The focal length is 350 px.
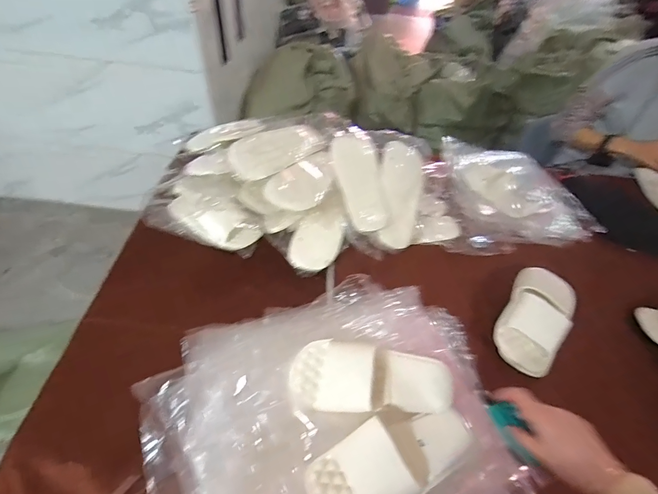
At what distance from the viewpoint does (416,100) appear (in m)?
1.78

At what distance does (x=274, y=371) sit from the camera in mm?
539

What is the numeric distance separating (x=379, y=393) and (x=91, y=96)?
182.9 centimetres

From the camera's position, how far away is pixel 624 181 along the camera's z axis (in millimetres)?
962

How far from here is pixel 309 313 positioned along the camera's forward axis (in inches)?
24.20

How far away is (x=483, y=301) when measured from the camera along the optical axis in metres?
0.75

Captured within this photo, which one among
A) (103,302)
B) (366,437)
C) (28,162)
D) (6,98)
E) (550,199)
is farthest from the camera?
(28,162)

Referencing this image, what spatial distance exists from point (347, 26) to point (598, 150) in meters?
1.71

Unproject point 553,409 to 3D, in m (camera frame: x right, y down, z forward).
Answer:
(0.276, 0.200, 0.426)

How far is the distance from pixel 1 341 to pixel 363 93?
75.88 inches

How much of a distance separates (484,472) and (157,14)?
1.55 meters

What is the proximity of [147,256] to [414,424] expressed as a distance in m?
0.59

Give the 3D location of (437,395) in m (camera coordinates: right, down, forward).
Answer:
(0.169, 0.231, 0.540)

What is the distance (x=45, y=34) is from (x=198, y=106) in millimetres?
743

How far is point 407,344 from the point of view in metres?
0.58

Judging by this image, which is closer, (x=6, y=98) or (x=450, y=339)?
(x=450, y=339)

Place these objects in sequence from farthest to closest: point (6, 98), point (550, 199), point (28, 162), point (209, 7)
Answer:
point (28, 162) > point (6, 98) > point (209, 7) > point (550, 199)

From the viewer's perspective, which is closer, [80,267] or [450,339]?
[450,339]

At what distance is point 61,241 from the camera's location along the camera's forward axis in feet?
5.52

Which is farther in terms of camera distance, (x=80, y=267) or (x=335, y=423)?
(x=80, y=267)

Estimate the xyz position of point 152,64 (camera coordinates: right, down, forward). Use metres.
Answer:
(-0.668, -0.691, 1.311)

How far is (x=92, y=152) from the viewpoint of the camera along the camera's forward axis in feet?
5.74

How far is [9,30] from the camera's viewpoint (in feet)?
4.58
